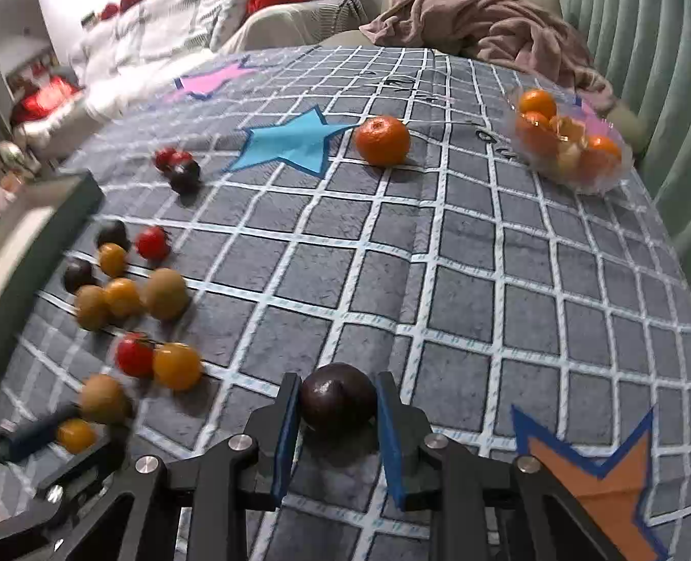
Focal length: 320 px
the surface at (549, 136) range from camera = 7 inches
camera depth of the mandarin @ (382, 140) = 8 inches
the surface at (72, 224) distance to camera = 8 inches
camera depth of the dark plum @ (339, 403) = 4 inches
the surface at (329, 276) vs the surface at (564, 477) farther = the surface at (329, 276)
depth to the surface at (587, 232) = 7 inches
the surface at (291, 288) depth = 6 inches
